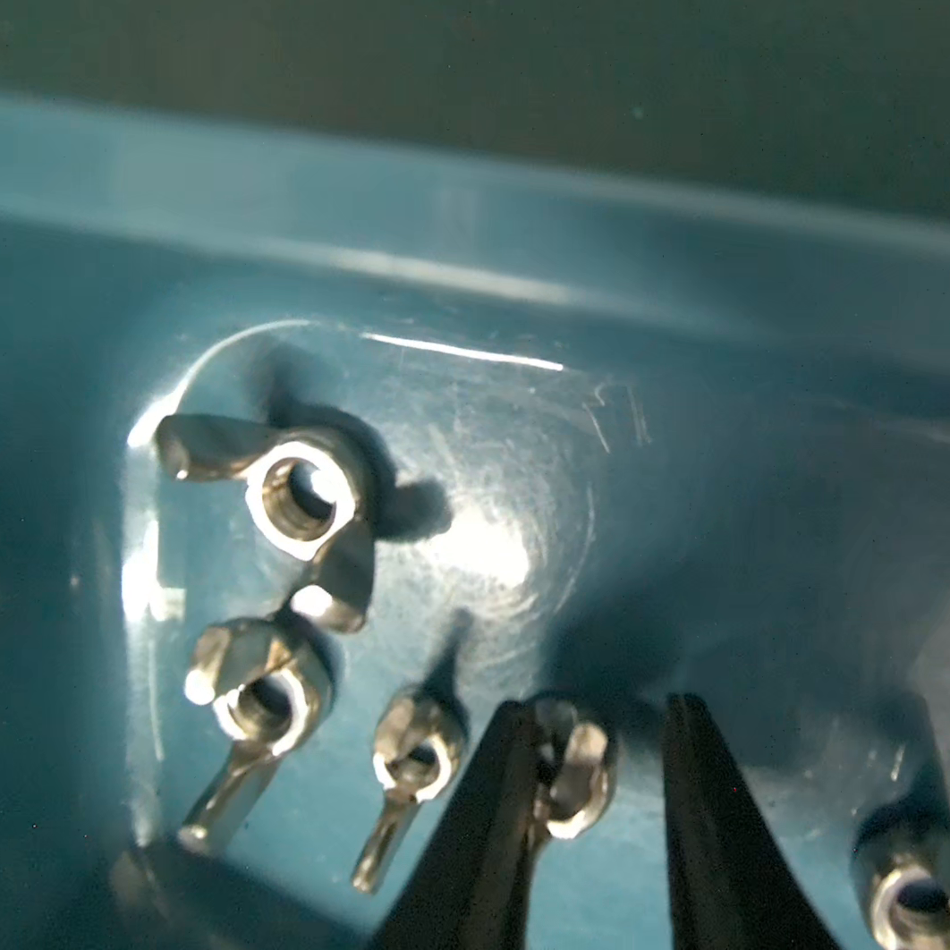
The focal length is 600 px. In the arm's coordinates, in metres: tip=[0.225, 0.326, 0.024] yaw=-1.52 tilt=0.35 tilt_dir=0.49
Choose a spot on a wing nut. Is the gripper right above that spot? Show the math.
Wing nut: at (571, 767)
Where the gripper would land: (587, 757)
Offset right in the picture ~ -0.002 m
Offset up in the picture ~ 0.001 m
Picture right, in the arm's axes = (cos(yaw), sin(yaw)) = (cos(-1.52), sin(-1.52)) = (0.051, -0.999)
Picture up, in the arm's axes = (-sin(yaw), cos(yaw)) = (0.999, 0.051)
Move = offset right * picture right + offset up * picture up = -0.002 * (0.051, -0.999) + 0.001 * (0.999, 0.051) = (0.001, 0.002) m
New position = tip + move = (0.225, 0.326) + (0.001, 0.002) = (0.226, 0.328) m
Length of the move = sqrt(0.001**2 + 0.002**2) = 0.002 m
Lined up (within 0.02 m)? 0.002 < 0.02, so yes
